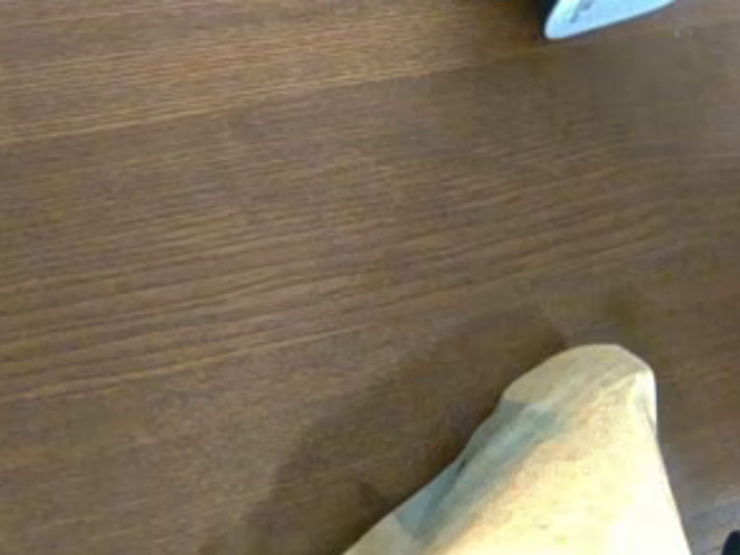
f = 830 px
Compute the depth of pixel <39, 416> in camera coordinates. (Unit: centimetres) Tell me briefly.
Pixel <39, 416> lies at roughly 30.3cm from the camera.

Between pixel <135, 363> and pixel <576, 292>, which is nearer the lens? Tell me briefly.
Of pixel <135, 363> and pixel <576, 292>, the one nearer the lens is pixel <135, 363>.

How far away from the viewer does pixel <285, 439> sit? (Unit: centimetres) Tell me briefly.
The camera sees pixel <285, 439> at a depth of 32.6cm.

i need the depth for pixel <520, 358>
(Unit: centimetres) Tell me briefly.
Looking through the camera, pixel <520, 358> is about 36.2cm away.

What depth does the camera see pixel <652, 350> at? (Unit: centimetres) Tell me briefly.
Relative to the camera, pixel <652, 350> sits at a depth of 38.1cm.

Guess how far pixel <193, 31> is from the lens. (Unit: centimetres) Tell me briefly.
The camera sees pixel <193, 31> at a depth of 35.5cm.

